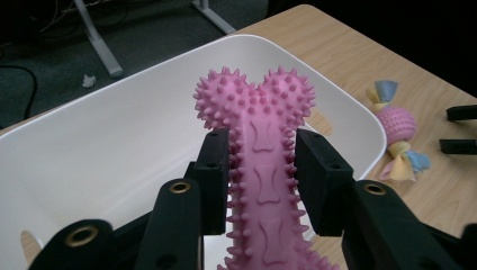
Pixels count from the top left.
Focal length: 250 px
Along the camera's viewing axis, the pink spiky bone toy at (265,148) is 3.9 inches out.
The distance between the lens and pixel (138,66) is 56.1 inches.
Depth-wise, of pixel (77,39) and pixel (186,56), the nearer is pixel (186,56).
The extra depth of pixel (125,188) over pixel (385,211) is 8.8 inches.
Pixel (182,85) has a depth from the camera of 9.7 inches.
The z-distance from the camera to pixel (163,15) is 69.4 inches.
